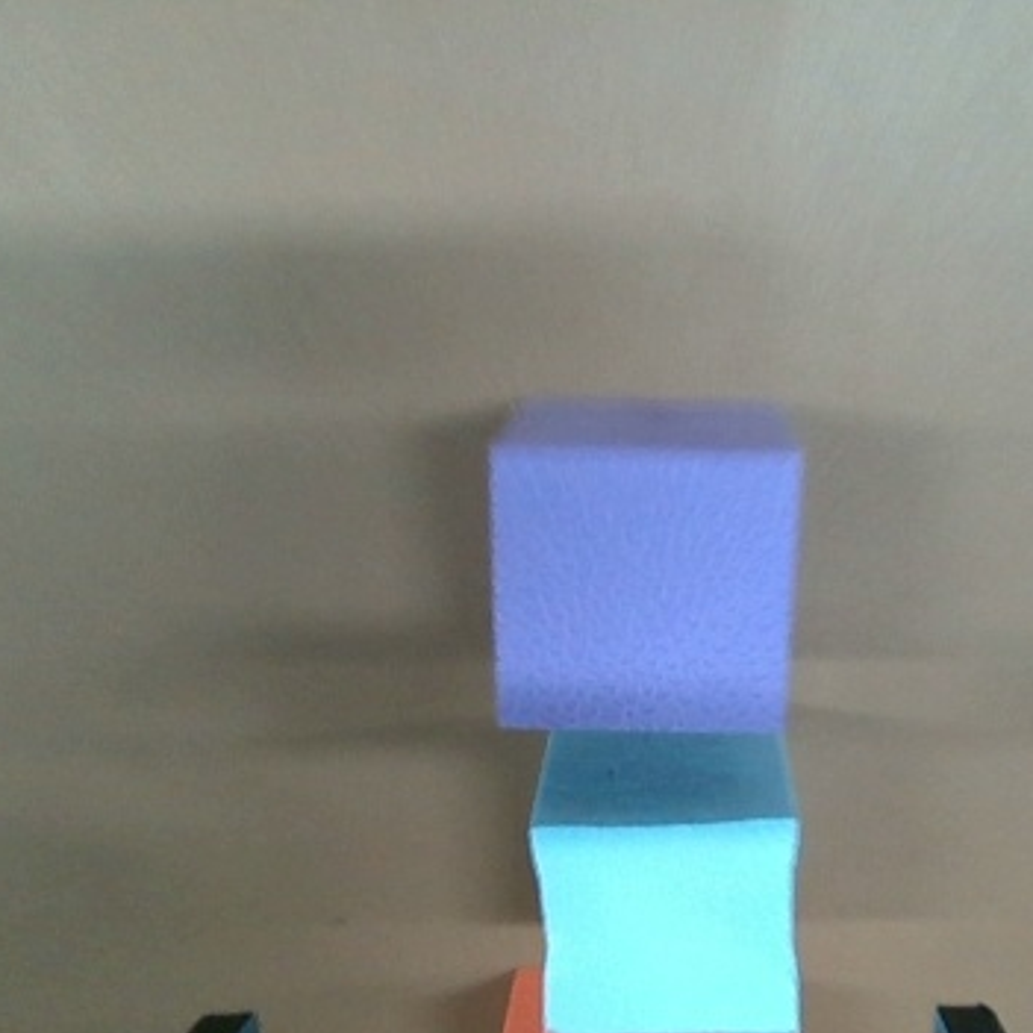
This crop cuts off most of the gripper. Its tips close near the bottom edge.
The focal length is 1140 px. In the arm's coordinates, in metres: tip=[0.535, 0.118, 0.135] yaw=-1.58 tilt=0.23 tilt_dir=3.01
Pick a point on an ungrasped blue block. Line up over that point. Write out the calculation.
Ungrasped blue block: at (663, 831)
Going straight down, the gripper lands at: (619, 863)
Gap right in the picture ~ 0.008 m
Gap up in the picture ~ 0.006 m
Picture right, in the arm's axes = (cos(yaw), sin(yaw)) = (cos(-1.58), sin(-1.58)) = (-0.009, -1.000)
Picture up, in the arm's axes = (-sin(yaw), cos(yaw)) = (1.000, -0.009)
Move = gap right * picture right + gap up * picture up = 0.008 * (-0.009, -1.000) + 0.006 * (1.000, -0.009) = (0.006, -0.008) m
Goal = tip + move = (0.535, 0.118) + (0.006, -0.008) = (0.541, 0.110) m
Distance to move = sqrt(0.006**2 + (-0.008)**2) = 0.010 m
Already lined up (within 0.02 m)? 0.010 < 0.02, so yes
